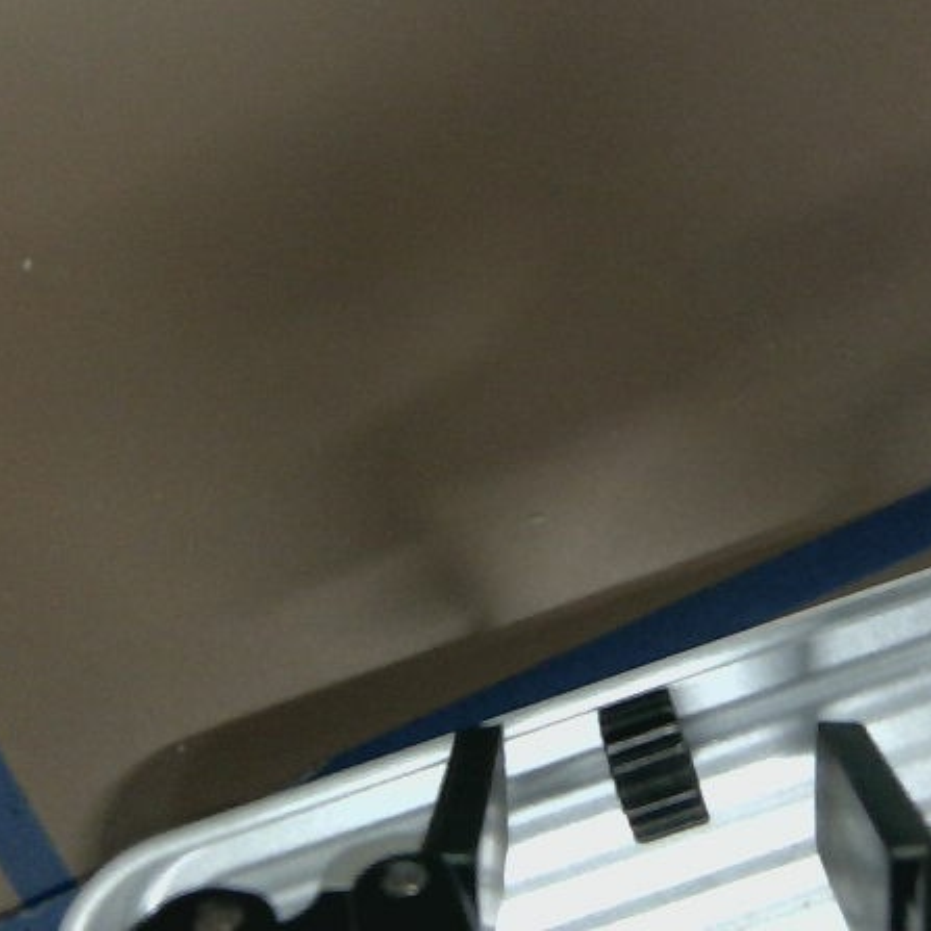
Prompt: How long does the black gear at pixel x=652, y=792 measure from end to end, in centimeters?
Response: Approx. 2.1 centimeters.

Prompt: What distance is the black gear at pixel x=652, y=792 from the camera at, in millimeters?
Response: Approx. 150 millimeters.

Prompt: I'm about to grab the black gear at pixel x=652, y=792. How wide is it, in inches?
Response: Approx. 0.5 inches.

